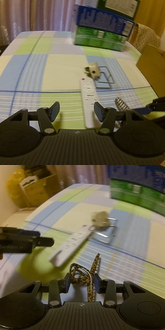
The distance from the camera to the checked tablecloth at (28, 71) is 25.2 cm.
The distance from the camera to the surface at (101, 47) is 43.9 cm.
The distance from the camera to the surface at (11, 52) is 29.2 cm.
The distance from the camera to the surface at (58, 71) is 27.7 cm.
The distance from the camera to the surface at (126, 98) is 25.8 cm.
